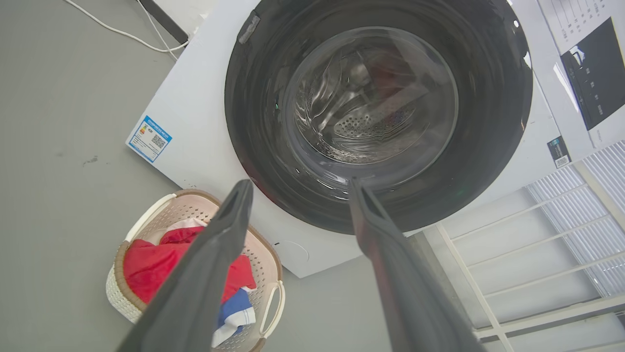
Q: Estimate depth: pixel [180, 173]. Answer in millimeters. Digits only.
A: 576
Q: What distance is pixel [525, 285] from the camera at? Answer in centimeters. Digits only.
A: 154.6
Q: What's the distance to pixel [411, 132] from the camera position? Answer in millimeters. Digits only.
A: 470
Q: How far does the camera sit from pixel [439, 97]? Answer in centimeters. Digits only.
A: 40.6
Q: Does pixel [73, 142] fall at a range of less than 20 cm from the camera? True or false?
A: false
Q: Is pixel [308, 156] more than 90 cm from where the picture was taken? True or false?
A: false
